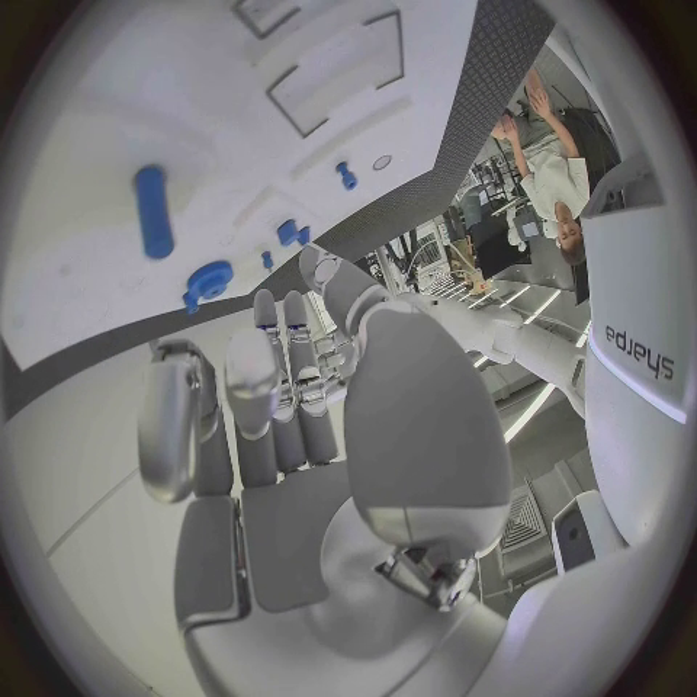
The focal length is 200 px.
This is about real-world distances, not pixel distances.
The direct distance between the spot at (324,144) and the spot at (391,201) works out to nine inches.
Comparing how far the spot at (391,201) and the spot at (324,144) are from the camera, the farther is the spot at (391,201).
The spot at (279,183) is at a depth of five inches.
